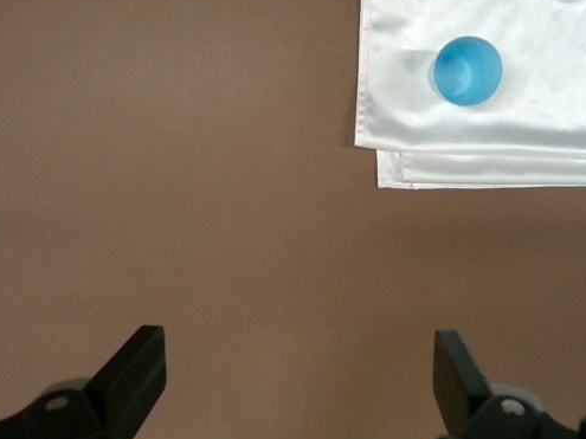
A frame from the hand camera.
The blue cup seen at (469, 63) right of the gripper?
Yep.
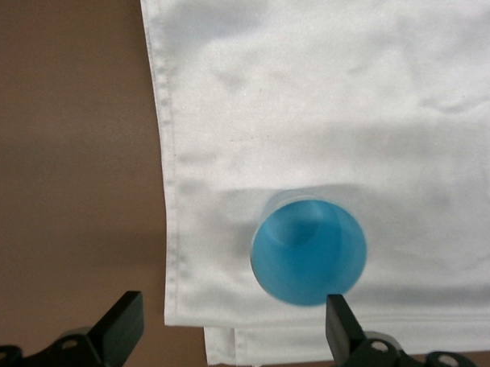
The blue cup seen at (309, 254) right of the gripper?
Yep.
